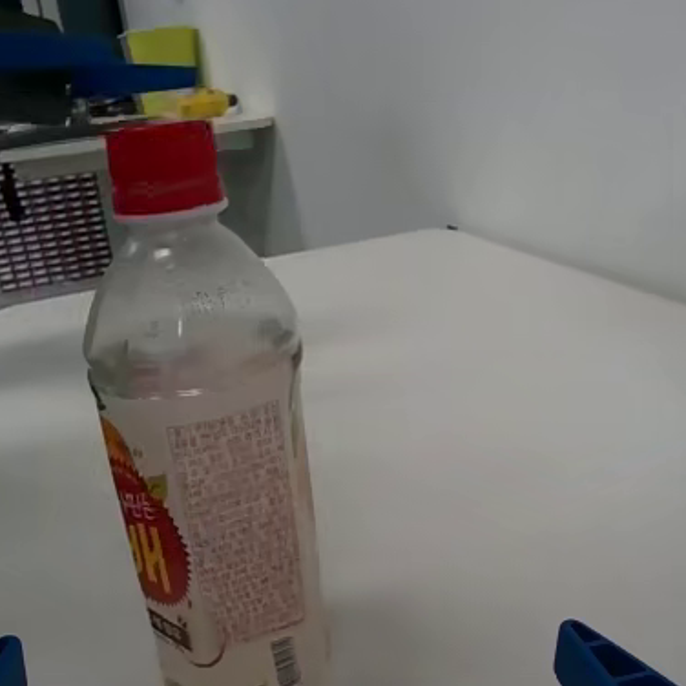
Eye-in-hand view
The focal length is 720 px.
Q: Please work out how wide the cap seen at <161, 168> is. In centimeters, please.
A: 2.9 cm.
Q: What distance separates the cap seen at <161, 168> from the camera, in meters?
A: 0.187 m.
